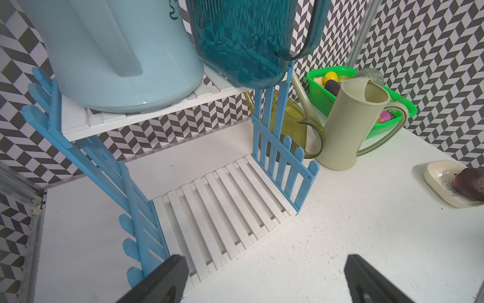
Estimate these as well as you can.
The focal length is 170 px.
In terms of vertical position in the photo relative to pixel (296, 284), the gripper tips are further up.
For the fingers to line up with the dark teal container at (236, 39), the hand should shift 1.7 cm to the left.
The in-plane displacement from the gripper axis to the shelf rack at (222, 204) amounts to 7.2 cm to the left and 19.6 cm down.
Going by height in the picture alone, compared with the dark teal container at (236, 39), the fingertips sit lower.
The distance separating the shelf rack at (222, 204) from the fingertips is 33.4 cm.
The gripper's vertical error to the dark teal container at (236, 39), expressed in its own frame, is 11.3 cm up.
